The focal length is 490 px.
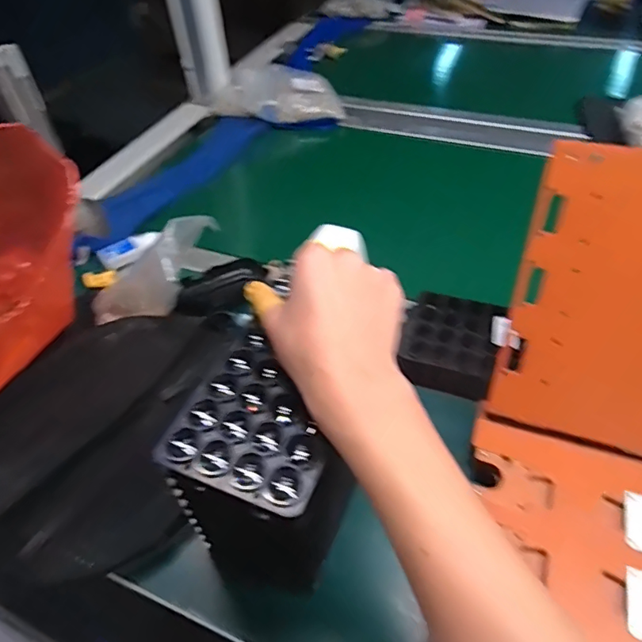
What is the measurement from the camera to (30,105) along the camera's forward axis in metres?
0.587

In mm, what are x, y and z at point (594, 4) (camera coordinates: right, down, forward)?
(648, -751, 1173)

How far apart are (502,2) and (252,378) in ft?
4.424

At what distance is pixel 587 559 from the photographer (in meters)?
0.364

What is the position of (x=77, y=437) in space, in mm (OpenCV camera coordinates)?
(-224, 107, 454)

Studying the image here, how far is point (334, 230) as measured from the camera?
50.3 cm

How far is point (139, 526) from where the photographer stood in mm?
412

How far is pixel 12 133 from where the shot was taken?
1.464ft

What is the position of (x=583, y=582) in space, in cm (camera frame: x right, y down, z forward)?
(18.8, 18.7, 35.3)

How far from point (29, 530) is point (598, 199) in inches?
21.10

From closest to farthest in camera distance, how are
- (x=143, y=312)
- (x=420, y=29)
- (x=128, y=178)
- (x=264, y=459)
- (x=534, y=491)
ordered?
(x=264, y=459) < (x=534, y=491) < (x=143, y=312) < (x=128, y=178) < (x=420, y=29)

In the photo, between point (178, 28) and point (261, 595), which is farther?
point (178, 28)

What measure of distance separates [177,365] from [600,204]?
40.6cm

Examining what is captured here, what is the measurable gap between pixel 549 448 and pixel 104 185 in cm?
77.1

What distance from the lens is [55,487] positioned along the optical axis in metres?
0.433

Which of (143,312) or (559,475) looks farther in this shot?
(143,312)

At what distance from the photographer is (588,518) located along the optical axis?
384 millimetres

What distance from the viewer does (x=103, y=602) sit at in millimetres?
805

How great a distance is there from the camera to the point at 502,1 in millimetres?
1261

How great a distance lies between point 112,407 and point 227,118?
2.186ft

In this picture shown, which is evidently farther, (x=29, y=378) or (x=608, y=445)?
(x=29, y=378)

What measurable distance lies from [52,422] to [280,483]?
27.4 centimetres

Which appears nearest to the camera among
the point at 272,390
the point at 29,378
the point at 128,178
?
the point at 272,390
